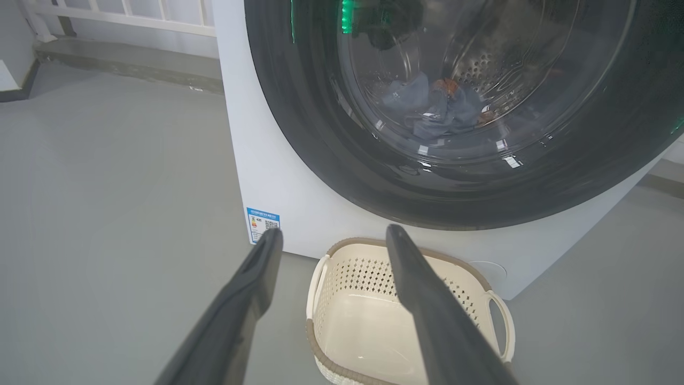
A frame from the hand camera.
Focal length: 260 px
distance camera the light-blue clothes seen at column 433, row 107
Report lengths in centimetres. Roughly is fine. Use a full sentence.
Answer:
The light-blue clothes seen at column 433, row 107 appears at a camera distance of 39 cm.
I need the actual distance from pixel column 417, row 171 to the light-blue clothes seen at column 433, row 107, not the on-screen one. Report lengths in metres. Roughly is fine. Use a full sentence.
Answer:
The distance from pixel column 417, row 171 to the light-blue clothes seen at column 433, row 107 is 0.12 m.
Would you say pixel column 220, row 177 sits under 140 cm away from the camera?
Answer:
yes
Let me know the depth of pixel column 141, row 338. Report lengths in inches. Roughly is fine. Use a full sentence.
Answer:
The z-distance from the camera to pixel column 141, row 338 is 16 in.
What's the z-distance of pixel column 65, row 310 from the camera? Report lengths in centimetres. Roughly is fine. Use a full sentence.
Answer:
Pixel column 65, row 310 lies at roughly 41 cm from the camera.
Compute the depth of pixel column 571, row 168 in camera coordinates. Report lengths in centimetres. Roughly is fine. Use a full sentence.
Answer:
The distance from the camera to pixel column 571, row 168 is 29 cm.
